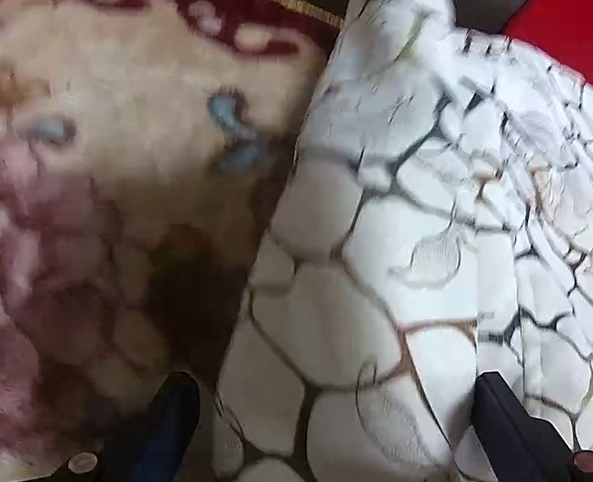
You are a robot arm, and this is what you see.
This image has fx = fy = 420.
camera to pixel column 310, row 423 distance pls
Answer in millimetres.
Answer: roughly 89 millimetres
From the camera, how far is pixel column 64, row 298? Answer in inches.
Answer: roughly 5.3 inches
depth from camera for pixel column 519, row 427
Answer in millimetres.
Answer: roughly 77 millimetres
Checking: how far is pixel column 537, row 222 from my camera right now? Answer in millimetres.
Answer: roughly 145 millimetres
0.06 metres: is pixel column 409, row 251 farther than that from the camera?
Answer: yes
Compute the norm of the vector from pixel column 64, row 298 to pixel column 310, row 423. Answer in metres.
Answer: roughly 0.100 metres
